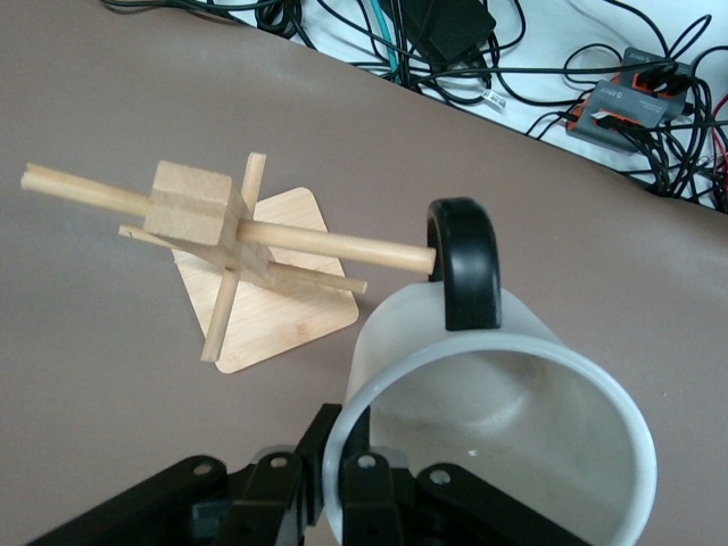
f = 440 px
Q1. What's the camera's distance to the spot at pixel (187, 340)? Answer in cm. Roughly is fine. Answer in JSON.
A1. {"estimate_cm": 46}

Q2. the depth at the peg @ (330, 241)? Answer in cm. Roughly is fine. Answer in JSON.
A2. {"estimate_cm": 17}

Q3. Distance of the cup @ (489, 422) from the lens? Answer in cm. Roughly is fine. Answer in JSON.
A3. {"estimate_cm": 19}

Q4. Depth of the spot at pixel (205, 195) from the viewer? Answer in cm. Roughly is fine. Answer in JSON.
A4. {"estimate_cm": 15}

Q5. From this vantage point, how far off is the spot at pixel (582, 246)? Answer in cm. Roughly is fine. Answer in JSON.
A5. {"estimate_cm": 54}

